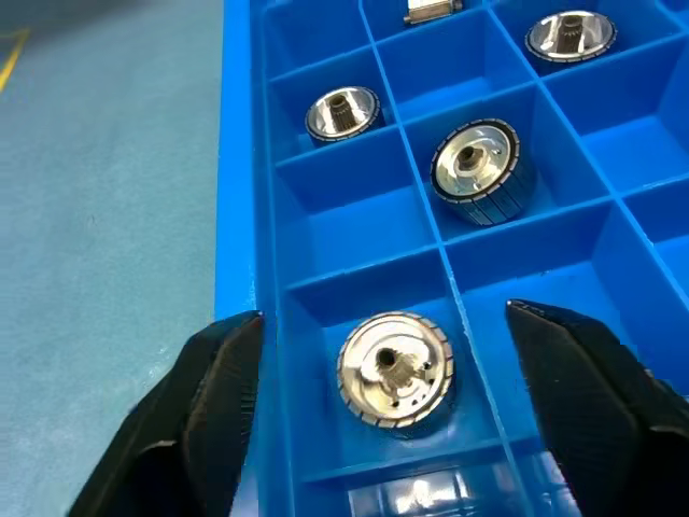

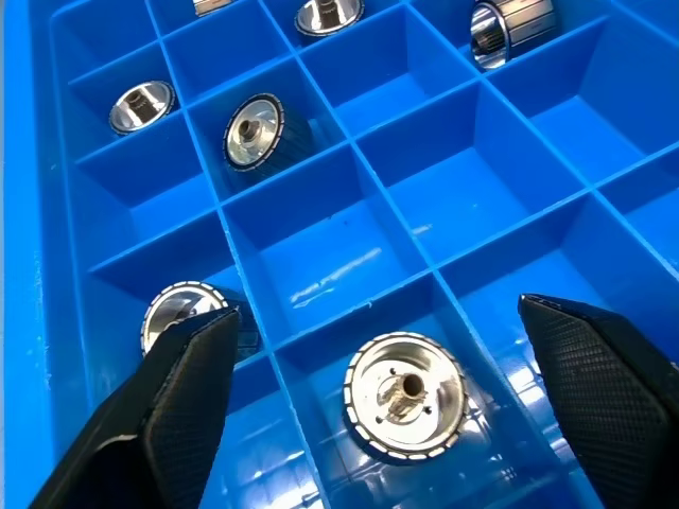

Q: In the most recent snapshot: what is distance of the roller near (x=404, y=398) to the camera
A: roughly 11.9 cm
